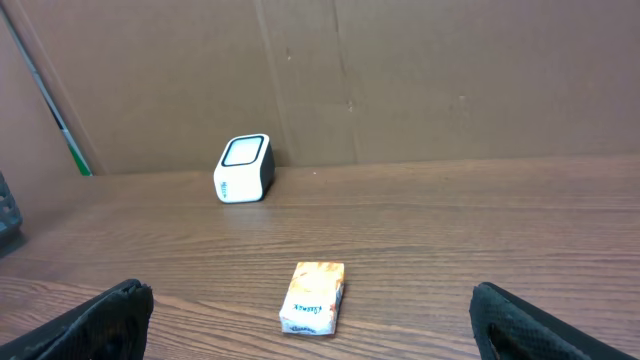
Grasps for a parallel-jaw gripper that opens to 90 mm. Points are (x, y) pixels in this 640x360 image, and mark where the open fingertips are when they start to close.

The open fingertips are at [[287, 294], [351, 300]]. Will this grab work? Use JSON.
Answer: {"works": true}

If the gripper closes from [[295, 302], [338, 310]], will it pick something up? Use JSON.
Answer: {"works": false, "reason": "too_narrow"}

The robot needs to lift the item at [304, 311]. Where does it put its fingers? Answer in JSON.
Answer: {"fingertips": [[276, 310], [358, 304]]}

